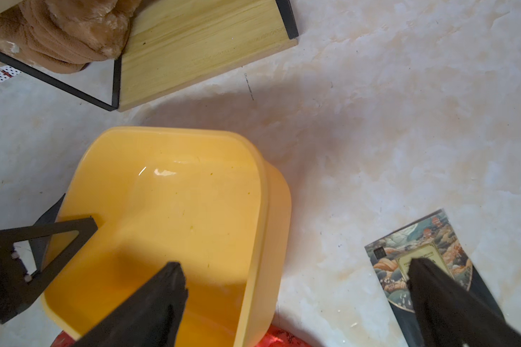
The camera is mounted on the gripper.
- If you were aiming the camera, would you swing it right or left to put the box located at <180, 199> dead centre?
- left
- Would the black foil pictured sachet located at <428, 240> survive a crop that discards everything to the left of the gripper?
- yes
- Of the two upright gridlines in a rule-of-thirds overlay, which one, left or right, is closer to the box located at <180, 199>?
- left
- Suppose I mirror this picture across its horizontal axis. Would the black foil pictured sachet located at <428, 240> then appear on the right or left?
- right
